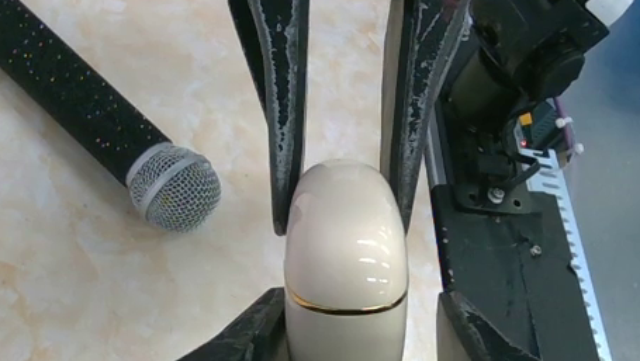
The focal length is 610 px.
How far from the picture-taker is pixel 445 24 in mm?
129

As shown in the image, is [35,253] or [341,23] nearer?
[35,253]

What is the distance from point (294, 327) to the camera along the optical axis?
4.23 inches

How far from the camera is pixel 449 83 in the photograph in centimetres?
51.5

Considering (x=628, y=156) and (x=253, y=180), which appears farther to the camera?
(x=628, y=156)

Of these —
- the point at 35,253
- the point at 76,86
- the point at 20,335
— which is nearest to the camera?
the point at 20,335

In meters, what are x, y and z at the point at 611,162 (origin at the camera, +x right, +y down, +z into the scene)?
(0.272, -0.017, 0.553)

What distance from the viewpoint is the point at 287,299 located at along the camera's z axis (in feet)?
0.353

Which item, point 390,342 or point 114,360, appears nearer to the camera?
point 390,342

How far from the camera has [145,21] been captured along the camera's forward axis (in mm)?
470

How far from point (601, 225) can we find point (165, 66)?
375 millimetres

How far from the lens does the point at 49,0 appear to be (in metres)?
0.453

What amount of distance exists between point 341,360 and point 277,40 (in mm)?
67

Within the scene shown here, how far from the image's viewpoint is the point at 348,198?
0.114m

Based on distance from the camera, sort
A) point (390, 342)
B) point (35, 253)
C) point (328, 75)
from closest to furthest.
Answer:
point (390, 342)
point (35, 253)
point (328, 75)

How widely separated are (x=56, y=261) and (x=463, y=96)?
1.045 feet

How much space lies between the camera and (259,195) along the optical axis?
419mm

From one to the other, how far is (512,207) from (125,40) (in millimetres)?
316

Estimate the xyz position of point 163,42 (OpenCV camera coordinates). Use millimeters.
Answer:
(-114, -100, 465)

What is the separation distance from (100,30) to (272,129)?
0.362 meters

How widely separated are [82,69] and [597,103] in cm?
46.9

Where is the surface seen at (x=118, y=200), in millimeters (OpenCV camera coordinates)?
(-124, 13, 385)

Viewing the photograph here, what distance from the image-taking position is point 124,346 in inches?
13.32
